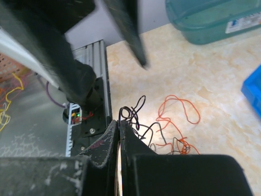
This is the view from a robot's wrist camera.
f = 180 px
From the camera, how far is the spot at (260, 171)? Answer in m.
Maybe 0.317 meters.
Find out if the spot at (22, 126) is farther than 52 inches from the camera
no
